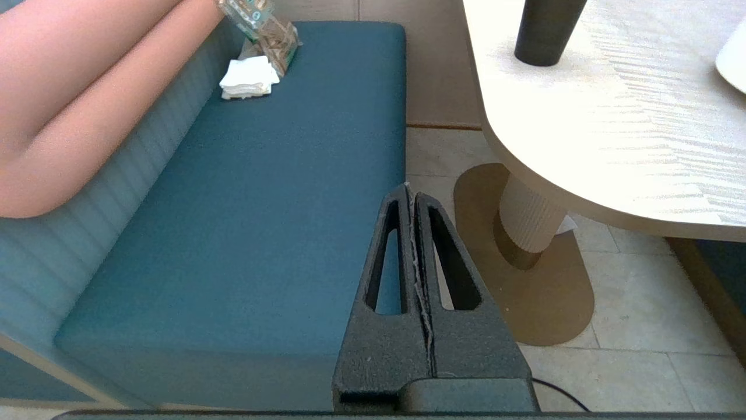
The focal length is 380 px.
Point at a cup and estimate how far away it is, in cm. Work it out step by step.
Location: (545, 38)
Edges: (520, 24), (570, 35)
Size in pixels = sqrt((570 - 520)**2 + (35 - 24)**2) = 51 px
Physical size ~ 6.3 cm
Distance from the camera = focal length * physical size / size in pixels = 380 * 6.3 / 51 = 46.9 cm
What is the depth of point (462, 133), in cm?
171.5
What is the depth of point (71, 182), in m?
0.554
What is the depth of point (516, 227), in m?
1.100
